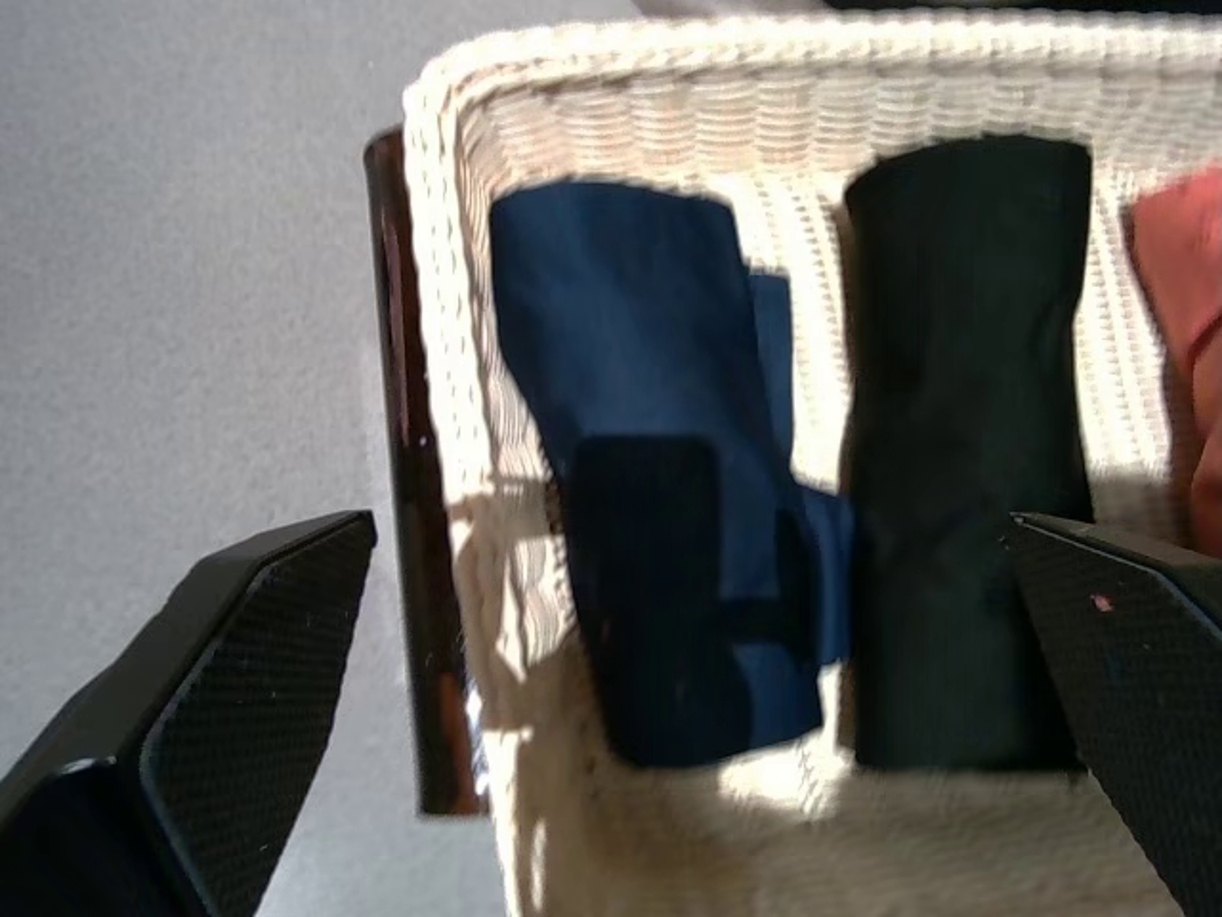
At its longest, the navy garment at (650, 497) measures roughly 20.2 centimeters.
